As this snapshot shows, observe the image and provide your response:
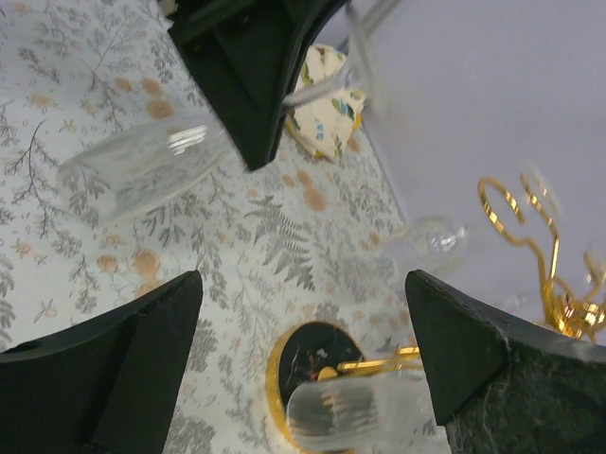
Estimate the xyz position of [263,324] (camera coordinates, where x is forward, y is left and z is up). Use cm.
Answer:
(45.0, 5.2, -11.4)

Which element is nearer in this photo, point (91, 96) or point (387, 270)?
point (91, 96)

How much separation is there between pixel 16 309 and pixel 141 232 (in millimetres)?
133

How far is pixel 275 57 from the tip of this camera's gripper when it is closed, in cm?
12.4

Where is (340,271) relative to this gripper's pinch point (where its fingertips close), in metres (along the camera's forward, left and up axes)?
(0.428, -0.054, -0.045)

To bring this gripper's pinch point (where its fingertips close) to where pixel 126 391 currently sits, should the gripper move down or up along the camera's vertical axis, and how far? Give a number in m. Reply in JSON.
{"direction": "down", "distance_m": 0.020}

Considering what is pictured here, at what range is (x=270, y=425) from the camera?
40.0 cm

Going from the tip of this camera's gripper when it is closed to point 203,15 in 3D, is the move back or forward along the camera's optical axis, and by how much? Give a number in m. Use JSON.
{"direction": "forward", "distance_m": 0.034}

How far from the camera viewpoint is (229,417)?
37.7cm

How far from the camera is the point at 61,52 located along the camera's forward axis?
44.1cm

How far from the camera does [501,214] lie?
0.653 meters

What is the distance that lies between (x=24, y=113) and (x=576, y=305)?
533mm

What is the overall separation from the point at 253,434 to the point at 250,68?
353 mm

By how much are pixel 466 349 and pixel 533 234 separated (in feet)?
2.040

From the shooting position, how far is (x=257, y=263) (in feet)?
1.590

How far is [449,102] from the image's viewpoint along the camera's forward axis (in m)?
0.719

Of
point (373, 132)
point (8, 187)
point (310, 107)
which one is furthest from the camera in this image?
point (373, 132)

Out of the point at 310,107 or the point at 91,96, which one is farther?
the point at 310,107

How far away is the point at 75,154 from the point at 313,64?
0.468m

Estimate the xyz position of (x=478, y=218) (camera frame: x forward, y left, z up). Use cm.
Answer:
(68.4, -31.9, 2.5)

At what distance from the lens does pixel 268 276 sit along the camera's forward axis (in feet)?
1.596

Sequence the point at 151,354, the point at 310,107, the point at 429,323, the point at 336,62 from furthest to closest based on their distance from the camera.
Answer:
the point at 336,62 > the point at 310,107 > the point at 429,323 > the point at 151,354

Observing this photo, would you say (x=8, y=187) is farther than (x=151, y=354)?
Yes

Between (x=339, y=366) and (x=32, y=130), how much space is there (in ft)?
1.435

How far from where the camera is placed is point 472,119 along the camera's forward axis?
2.257 ft

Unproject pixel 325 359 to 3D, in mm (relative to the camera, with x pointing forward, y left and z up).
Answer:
(459, -23, -160)

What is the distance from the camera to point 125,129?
451 mm
